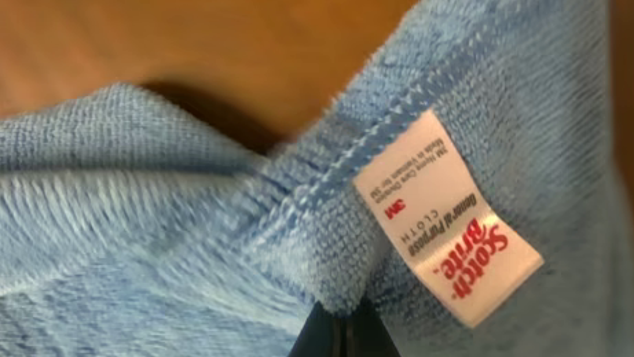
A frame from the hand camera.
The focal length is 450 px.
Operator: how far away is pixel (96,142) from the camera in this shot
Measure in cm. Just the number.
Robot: 13.5
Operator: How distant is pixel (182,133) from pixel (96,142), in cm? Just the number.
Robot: 2.5
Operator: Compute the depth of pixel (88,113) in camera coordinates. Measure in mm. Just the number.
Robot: 135
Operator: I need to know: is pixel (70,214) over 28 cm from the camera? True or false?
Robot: false
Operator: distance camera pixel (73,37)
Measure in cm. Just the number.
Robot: 13.4
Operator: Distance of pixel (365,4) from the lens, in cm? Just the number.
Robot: 13.3
